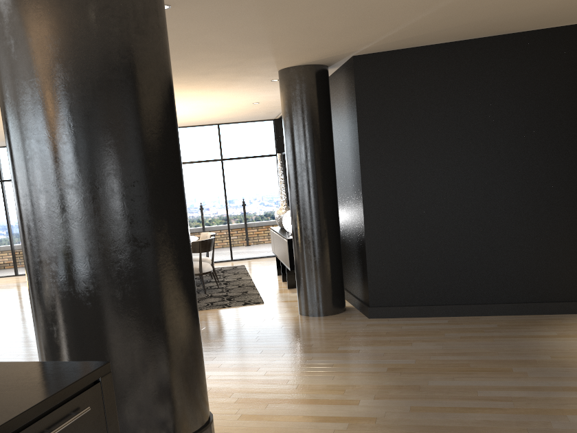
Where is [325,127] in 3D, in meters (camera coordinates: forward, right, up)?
(6.71, 0.41, 0.96)

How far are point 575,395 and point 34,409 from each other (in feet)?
11.8

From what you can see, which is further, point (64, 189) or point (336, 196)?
point (336, 196)

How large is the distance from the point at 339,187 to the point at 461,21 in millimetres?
2659

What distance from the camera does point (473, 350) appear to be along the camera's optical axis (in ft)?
16.7

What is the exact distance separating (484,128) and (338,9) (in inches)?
89.3

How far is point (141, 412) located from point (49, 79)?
67.0 inches

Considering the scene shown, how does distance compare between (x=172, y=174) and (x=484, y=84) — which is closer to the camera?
(x=172, y=174)

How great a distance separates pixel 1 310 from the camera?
29.2 ft

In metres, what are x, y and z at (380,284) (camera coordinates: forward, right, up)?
(6.44, 0.98, -0.72)

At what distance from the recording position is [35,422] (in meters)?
1.48

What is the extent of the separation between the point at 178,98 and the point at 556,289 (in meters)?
5.19

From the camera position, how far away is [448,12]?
491 centimetres

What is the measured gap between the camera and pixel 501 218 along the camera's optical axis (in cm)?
609

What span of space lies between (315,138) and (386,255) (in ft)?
4.83

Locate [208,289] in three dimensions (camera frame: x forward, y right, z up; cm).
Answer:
(906, -121, -110)

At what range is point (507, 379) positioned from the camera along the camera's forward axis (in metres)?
4.32

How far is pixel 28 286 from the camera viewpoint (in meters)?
3.04

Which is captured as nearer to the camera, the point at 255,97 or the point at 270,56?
the point at 270,56

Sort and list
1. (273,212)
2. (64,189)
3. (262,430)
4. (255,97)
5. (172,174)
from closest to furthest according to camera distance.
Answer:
(64,189) < (172,174) < (262,430) < (255,97) < (273,212)

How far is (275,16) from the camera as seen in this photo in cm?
456

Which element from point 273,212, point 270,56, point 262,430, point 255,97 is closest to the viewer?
point 262,430

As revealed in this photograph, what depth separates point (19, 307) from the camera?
9.01m
